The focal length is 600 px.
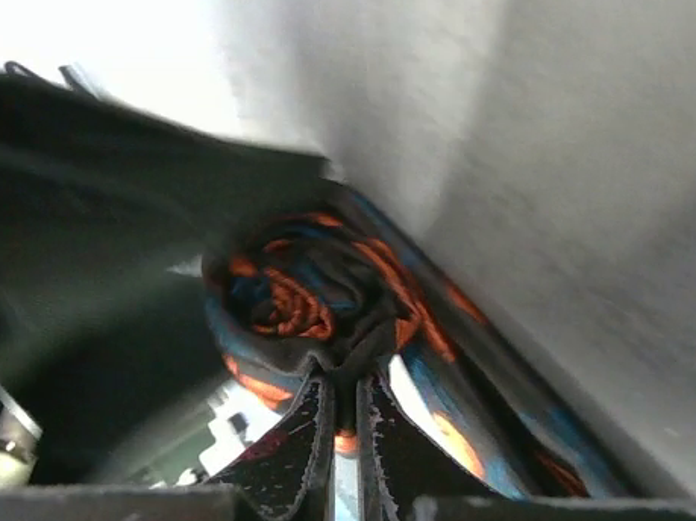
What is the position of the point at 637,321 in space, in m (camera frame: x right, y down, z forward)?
(0.042, 0.009, 0.083)

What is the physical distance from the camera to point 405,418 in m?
0.104

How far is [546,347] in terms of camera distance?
4.22 inches

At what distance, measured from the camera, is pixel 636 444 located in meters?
0.098

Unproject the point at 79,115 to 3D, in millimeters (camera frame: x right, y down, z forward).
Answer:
(-63, -34, 142)

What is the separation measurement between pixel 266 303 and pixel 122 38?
19.7cm

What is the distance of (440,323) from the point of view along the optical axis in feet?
0.445

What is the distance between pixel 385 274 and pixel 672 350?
70 mm

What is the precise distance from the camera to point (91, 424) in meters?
0.159

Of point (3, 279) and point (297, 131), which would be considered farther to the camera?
point (297, 131)

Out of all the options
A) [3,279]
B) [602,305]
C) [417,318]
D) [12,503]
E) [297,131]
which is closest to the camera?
[12,503]

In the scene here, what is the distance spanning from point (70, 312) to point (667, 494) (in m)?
0.117

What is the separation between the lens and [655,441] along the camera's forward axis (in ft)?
0.304

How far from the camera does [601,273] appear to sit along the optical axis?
3.35 inches

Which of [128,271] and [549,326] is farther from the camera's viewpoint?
[128,271]

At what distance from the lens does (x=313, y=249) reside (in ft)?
0.494

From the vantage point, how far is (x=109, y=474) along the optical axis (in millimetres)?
157

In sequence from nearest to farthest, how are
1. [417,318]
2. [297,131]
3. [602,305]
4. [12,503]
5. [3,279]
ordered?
[12,503] → [602,305] → [3,279] → [417,318] → [297,131]

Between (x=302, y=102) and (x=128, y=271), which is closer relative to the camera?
(x=128, y=271)

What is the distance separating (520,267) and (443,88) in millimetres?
33

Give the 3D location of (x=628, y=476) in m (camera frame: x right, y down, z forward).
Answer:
(0.051, 0.040, 0.104)

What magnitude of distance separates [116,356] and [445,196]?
0.110 meters

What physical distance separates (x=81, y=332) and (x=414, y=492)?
0.133m
